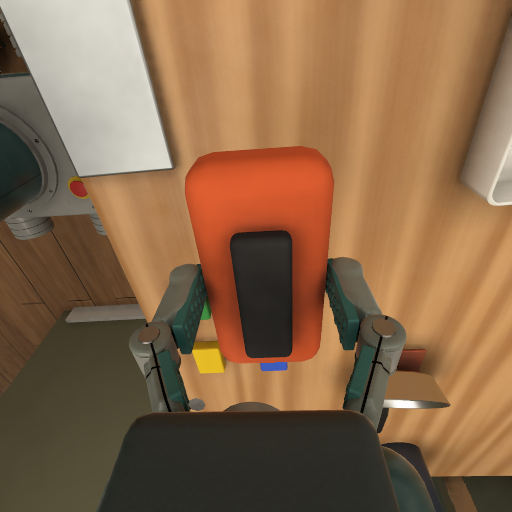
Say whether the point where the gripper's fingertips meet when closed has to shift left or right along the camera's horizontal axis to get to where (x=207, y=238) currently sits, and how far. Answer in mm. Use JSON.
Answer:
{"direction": "left", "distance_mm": 20}

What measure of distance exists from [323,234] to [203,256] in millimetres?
43

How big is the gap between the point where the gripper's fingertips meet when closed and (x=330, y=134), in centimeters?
15.2

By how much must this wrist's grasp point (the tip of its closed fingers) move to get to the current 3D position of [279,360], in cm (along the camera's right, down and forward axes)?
(0.7, 3.7, 1.9)

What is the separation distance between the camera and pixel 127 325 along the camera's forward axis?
53.02 inches

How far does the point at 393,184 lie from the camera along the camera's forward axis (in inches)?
9.47

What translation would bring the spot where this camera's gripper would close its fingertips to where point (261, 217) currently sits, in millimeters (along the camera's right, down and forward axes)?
(-2, -24, -25)

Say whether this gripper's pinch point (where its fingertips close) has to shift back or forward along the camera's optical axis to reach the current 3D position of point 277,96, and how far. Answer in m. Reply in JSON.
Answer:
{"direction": "forward", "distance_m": 0.086}

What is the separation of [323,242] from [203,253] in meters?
0.042

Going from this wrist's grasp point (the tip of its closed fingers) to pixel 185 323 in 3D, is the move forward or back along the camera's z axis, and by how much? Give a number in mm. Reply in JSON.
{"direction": "back", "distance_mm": 21}

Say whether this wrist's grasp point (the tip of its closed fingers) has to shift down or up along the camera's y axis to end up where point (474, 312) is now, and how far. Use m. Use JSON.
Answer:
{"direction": "down", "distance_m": 0.050}

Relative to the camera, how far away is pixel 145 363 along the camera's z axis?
0.088 metres

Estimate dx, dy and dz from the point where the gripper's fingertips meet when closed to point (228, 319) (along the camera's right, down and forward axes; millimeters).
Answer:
(-15, 14, 3)

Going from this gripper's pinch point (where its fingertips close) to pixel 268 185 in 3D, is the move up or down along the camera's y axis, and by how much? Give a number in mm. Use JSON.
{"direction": "up", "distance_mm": 33}

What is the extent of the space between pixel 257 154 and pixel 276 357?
0.090 metres

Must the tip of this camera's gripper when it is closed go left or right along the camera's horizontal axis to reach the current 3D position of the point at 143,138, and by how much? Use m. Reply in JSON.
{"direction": "left", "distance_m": 0.085}

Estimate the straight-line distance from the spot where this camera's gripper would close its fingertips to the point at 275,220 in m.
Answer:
0.034

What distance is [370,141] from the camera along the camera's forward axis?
0.221 m

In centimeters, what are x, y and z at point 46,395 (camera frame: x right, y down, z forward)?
(-77.9, 51.9, 110.0)

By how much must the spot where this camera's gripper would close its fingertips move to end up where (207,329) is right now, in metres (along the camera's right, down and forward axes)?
(-0.061, 0.075, 0.231)
